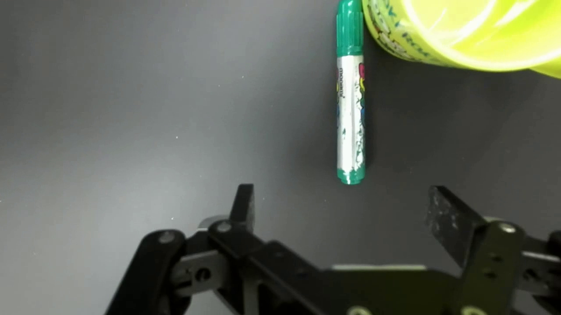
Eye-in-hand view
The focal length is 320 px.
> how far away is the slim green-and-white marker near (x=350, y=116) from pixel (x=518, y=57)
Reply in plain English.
About 9.6 cm apart.
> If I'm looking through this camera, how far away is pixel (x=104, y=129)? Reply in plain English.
The depth is 24.8 cm.
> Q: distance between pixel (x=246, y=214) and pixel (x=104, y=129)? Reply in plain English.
roughly 17.8 cm
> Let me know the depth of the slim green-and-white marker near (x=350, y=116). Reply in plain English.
About 20.9 cm.
